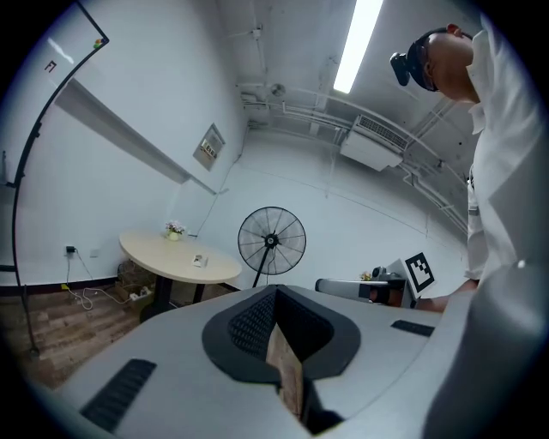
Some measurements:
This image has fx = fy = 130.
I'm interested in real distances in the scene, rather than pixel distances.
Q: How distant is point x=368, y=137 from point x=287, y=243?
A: 6.7 feet
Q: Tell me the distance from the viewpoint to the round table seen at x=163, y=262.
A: 1.8 feet
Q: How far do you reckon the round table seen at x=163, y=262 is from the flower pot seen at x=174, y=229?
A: 1.8 feet
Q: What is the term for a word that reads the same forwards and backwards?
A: A palindrome
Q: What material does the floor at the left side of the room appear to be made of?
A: Wood or wood-look planks
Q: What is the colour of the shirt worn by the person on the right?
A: White
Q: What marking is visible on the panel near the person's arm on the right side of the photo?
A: It bears a black and white square pattern resembling a fiducial marker.
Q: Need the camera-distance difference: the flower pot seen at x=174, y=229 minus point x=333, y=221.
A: -3.6 feet
